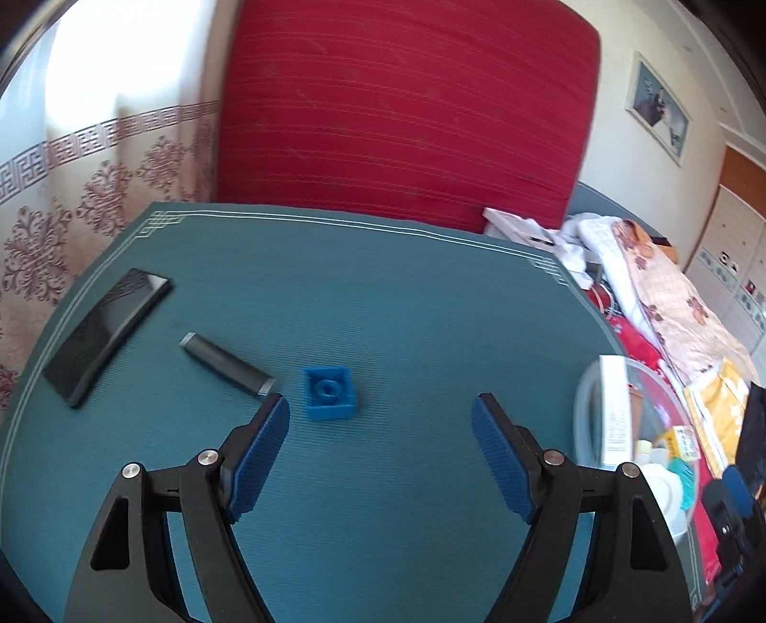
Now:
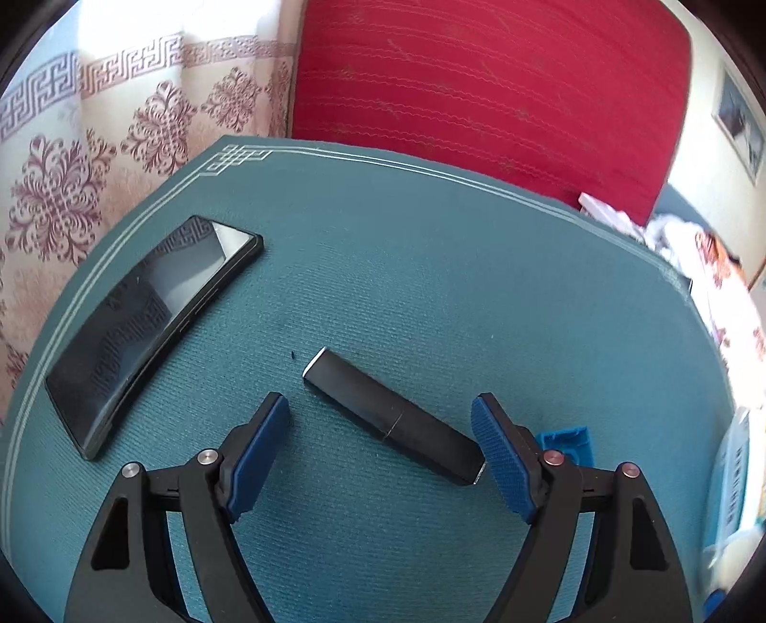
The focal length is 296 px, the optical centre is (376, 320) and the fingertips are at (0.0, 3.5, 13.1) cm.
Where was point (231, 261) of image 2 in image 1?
[151, 300]
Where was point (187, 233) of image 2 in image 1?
[130, 282]
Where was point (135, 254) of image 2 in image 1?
[95, 297]
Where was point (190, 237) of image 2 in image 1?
[132, 285]
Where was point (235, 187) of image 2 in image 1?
[162, 246]
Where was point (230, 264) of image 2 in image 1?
[150, 301]
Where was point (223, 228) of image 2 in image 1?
[155, 278]
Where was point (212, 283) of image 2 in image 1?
[138, 316]
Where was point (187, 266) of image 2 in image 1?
[128, 305]
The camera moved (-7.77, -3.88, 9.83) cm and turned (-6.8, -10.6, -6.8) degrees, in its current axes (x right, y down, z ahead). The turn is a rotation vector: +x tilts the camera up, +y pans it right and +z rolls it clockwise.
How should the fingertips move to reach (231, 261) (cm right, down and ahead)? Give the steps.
Same point in image 1: (151, 300)
Lens distortion: too large to triangulate
Depth by eye ≈ 15.3 cm
Right of the camera ≈ -8.3 cm
Down from the camera ≈ -3.4 cm
Offset = (right, down, depth) - fingertips = (-8.3, -3.4, 15.3) - (0.0, 3.5, 13.1) = (-8.3, -6.9, 2.2) cm
Would the fingertips close on that exact spot? no
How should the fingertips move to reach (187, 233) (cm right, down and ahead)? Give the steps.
Same point in image 1: (130, 282)
Lens distortion: too large to triangulate
Depth by eye ≈ 16.4 cm
Right of the camera ≈ -12.8 cm
Down from the camera ≈ -5.9 cm
Offset = (right, down, depth) - fingertips = (-12.8, -5.9, 16.4) - (0.0, 3.5, 13.1) = (-12.8, -9.4, 3.3) cm
Would the fingertips close on that exact spot? no
